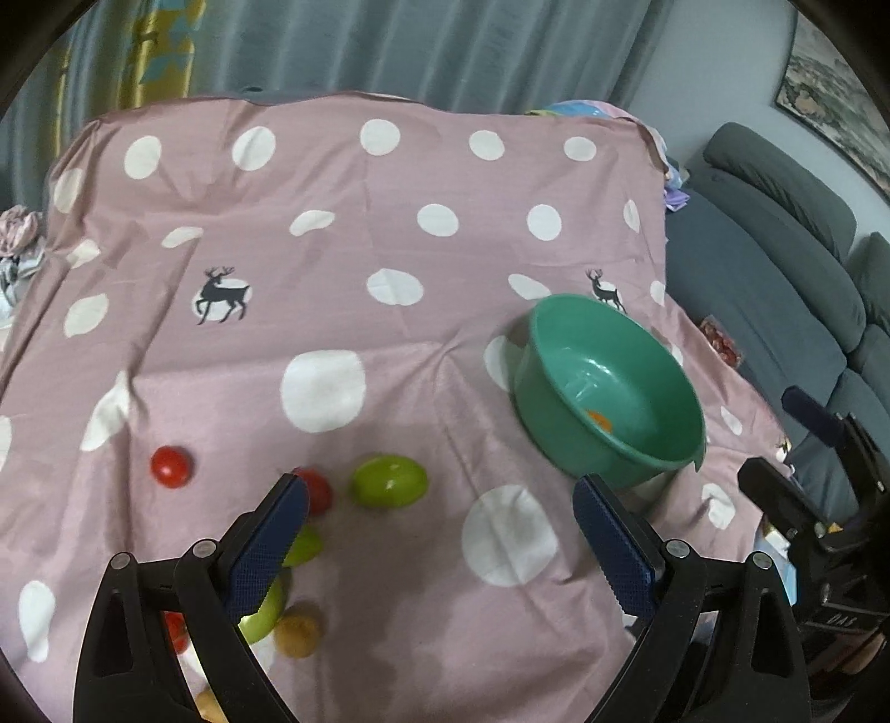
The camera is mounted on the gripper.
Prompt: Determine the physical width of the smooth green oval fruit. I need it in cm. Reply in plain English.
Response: The smooth green oval fruit is roughly 3.5 cm across.

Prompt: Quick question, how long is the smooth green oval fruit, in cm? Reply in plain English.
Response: At its longest, the smooth green oval fruit measures roughly 4.9 cm.

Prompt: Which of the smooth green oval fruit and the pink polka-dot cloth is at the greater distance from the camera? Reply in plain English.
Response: Measured from the camera, the farther of the smooth green oval fruit and the pink polka-dot cloth is the pink polka-dot cloth.

